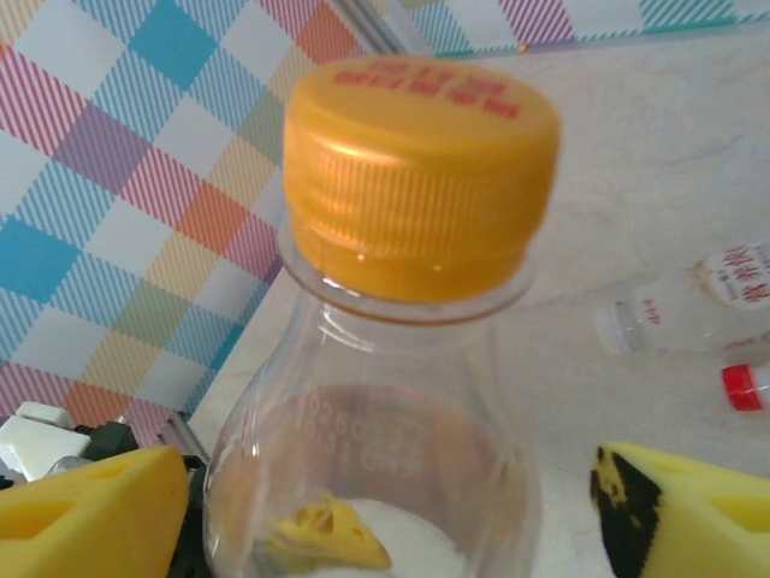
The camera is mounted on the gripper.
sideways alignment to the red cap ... right by 0.24m
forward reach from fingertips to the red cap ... 0.18m
